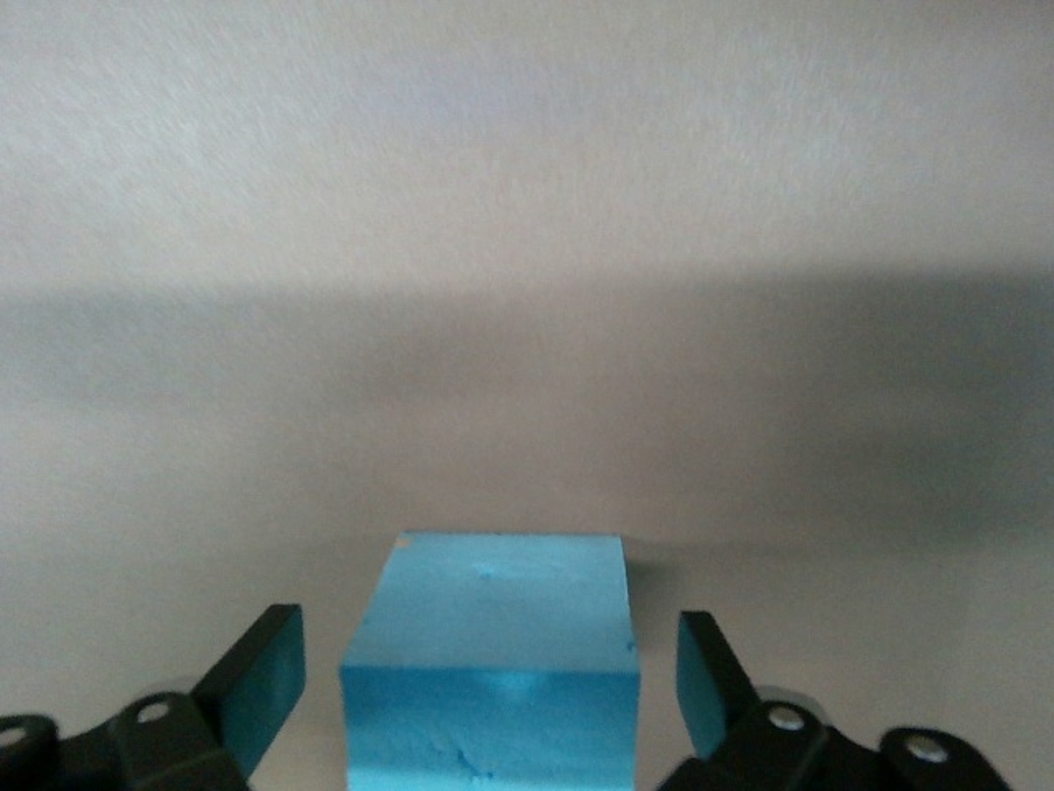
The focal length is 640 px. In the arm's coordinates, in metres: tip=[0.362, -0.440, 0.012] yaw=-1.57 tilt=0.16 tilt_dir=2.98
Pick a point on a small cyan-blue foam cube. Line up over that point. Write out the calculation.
Small cyan-blue foam cube: at (491, 668)
Spot straight below the gripper: (492, 644)
Error right in the image: about 0.004 m
Error up in the image: about 0.019 m, ignoring height (the point only appears below the landing spot because of the viewpoint)
Image right, in the arm's axes = (cos(yaw), sin(yaw)) = (cos(-1.57), sin(-1.57)) = (0.001, -1.000)
Image up, in the arm's axes = (-sin(yaw), cos(yaw)) = (1.000, 0.001)
Move = error right * image right + error up * image up = 0.004 * (0.001, -1.000) + 0.019 * (1.000, 0.001) = (0.019, -0.004) m
Goal = tip + move = (0.362, -0.440) + (0.019, -0.004) = (0.381, -0.444) m
Distance to move = sqrt(0.019^2 + (-0.004)^2) = 0.019 m
Already lined up (within 0.02 m)? 0.019 < 0.02, so yes
